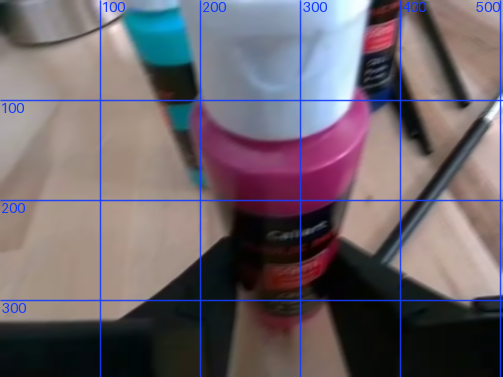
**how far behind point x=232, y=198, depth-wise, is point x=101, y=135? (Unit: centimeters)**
13.5

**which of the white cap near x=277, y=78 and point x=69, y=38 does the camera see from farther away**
point x=69, y=38

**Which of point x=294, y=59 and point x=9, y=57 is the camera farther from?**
point x=9, y=57

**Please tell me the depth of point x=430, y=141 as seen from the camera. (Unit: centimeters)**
15.3

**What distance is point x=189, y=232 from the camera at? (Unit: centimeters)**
14.4

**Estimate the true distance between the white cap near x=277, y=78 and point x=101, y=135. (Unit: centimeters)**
17.7

